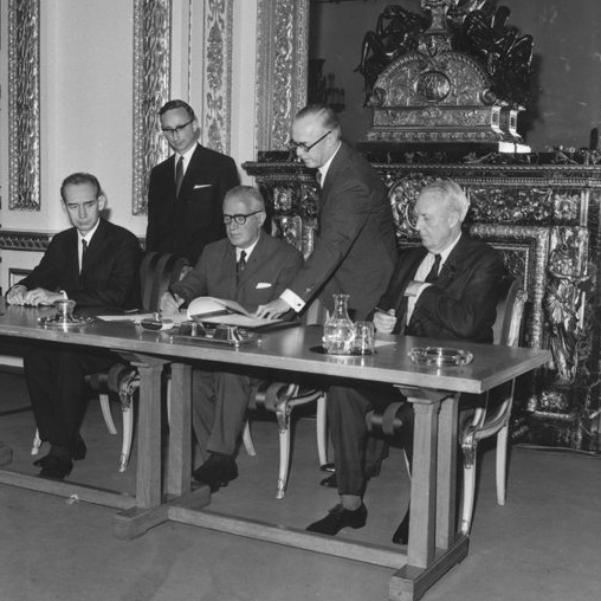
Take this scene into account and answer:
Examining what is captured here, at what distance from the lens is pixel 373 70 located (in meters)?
5.60

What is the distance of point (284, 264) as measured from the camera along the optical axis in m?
4.10

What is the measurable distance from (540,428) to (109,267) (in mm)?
2240

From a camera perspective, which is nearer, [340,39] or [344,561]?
[344,561]

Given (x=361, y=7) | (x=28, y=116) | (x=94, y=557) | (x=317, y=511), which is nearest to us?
(x=94, y=557)

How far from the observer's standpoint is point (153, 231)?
5003 millimetres

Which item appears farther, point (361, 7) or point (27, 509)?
point (361, 7)

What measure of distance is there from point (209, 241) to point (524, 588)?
2.48 metres

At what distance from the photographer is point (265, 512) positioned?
378cm

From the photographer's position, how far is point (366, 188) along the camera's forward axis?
3830mm

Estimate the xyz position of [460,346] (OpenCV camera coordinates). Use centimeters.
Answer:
(51, 14, 320)

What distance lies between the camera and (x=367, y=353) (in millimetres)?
3007

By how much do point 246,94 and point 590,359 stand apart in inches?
92.1

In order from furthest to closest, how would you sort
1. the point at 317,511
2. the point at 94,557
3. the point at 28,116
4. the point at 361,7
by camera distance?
the point at 361,7 → the point at 28,116 → the point at 317,511 → the point at 94,557

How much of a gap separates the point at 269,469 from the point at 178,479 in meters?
0.82

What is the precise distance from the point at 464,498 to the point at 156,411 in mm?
1120

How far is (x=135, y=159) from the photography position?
569 centimetres

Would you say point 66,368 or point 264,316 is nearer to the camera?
point 264,316

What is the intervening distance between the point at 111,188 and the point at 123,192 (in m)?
0.09

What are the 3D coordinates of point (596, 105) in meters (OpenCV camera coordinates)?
(2.23, -1.46, 7.62)

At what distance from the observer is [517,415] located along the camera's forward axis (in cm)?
500

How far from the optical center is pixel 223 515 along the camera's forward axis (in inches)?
136

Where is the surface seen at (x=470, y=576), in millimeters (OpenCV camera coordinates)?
(534, 869, 3164)
